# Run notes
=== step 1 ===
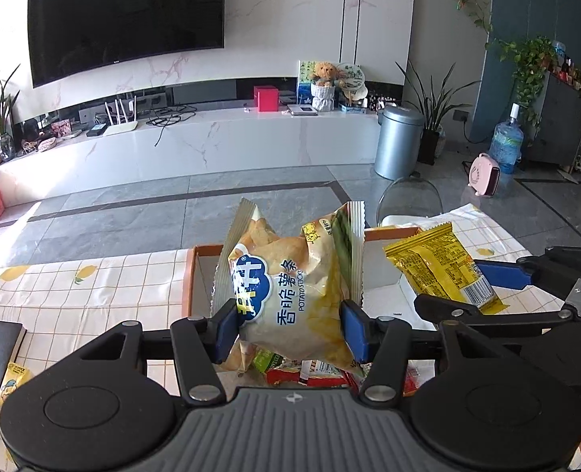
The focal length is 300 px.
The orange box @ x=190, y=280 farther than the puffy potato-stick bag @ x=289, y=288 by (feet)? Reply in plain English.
About 0.5 feet further away.
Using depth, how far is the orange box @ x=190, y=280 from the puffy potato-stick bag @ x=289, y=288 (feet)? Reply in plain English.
Best guess: 0.6 feet.
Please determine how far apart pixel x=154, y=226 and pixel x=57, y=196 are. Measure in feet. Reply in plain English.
That's roughly 2.8 feet.
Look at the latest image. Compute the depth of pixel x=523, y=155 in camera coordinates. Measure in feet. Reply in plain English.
6.5 feet from the camera.
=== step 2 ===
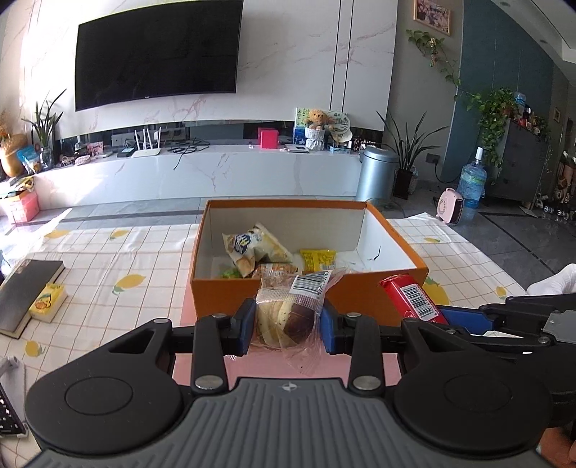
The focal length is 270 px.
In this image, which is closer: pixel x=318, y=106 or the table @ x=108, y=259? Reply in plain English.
The table @ x=108, y=259 is closer to the camera.
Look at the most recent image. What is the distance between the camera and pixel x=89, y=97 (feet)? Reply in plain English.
Pixel x=89, y=97 sits about 4.1 feet away.
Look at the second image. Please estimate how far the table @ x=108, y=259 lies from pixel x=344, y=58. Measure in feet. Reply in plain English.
About 6.4 feet.
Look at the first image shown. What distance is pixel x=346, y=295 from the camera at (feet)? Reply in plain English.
About 0.5 feet.
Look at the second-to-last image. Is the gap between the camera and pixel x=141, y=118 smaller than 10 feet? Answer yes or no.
Yes
